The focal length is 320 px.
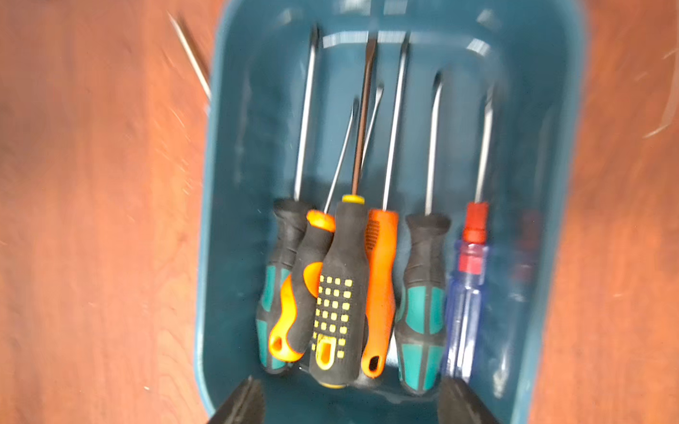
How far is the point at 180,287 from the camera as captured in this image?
25.2cm

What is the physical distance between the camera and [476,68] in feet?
0.590

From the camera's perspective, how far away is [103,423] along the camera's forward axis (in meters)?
0.285

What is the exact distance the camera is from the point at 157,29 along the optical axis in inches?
9.49

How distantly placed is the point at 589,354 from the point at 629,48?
0.514 feet

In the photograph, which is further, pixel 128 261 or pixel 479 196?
pixel 128 261

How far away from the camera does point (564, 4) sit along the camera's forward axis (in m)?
0.117

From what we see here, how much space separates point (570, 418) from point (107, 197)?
0.351m

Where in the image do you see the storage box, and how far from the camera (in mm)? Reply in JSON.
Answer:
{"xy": [227, 232], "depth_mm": 185}

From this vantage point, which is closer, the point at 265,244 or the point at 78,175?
the point at 265,244

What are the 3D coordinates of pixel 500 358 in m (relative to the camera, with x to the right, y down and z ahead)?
(0.078, 0.066, 0.150)

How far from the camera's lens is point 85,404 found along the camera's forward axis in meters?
0.289

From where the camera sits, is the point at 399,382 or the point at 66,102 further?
the point at 66,102

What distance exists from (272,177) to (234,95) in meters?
0.053

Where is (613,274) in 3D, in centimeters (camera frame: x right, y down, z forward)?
(15.3, 3.3, 17.0)

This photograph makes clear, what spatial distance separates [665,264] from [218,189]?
9.53 inches

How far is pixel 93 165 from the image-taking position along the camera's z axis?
0.266 m

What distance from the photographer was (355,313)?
16.4 centimetres
